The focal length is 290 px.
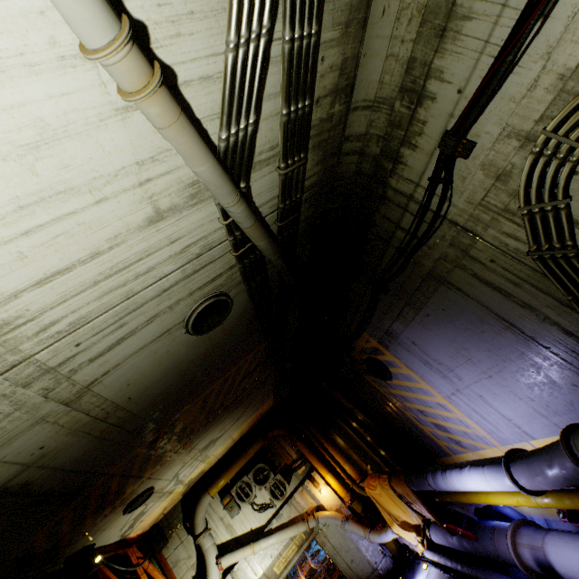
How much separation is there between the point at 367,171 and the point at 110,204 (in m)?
3.76

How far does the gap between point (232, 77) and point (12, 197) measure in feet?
5.86

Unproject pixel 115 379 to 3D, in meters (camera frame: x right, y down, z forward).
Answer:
(-2.33, 1.20, 3.87)

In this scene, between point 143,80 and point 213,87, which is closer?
point 143,80

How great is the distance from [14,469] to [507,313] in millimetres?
6917

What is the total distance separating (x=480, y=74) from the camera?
3037 millimetres

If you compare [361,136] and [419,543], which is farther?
[419,543]

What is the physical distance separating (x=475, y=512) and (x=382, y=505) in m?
3.17

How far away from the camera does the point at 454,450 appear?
7.54 m

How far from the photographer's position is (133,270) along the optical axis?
9.75 ft

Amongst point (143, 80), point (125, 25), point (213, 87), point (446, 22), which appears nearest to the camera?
point (125, 25)

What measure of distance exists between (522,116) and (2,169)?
4.47m

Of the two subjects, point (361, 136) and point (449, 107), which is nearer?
point (449, 107)

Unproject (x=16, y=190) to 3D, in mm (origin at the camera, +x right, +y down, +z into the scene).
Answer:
(-1784, -648, 1894)

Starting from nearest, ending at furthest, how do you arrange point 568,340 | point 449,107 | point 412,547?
point 449,107 → point 568,340 → point 412,547

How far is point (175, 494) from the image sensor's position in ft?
34.5

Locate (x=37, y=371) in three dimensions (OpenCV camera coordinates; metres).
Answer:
(-2.52, 0.82, 2.89)

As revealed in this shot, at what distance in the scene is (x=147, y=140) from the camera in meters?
2.28

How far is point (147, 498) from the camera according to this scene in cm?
811

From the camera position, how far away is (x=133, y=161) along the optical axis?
230 centimetres

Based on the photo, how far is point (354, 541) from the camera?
36.0ft

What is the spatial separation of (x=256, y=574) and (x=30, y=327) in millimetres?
12701

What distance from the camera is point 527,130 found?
302 cm
